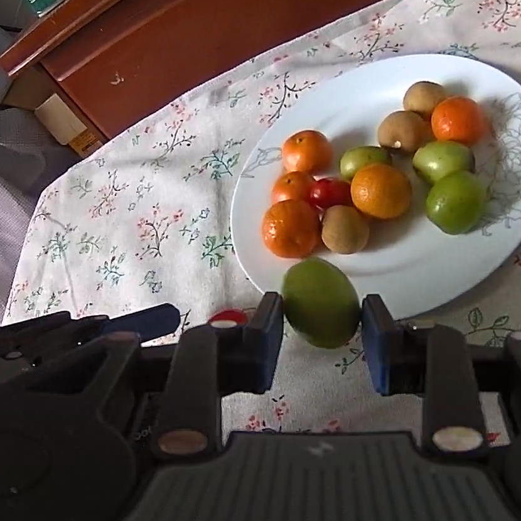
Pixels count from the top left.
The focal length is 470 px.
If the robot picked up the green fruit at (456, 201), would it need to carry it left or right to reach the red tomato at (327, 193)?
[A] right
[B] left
[B]
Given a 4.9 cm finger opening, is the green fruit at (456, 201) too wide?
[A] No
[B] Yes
[A]
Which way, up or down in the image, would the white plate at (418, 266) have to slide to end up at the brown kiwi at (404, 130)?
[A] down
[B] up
[B]
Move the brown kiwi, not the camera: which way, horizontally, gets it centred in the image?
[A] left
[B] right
[A]
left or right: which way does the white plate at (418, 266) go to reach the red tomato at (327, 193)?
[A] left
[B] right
[A]
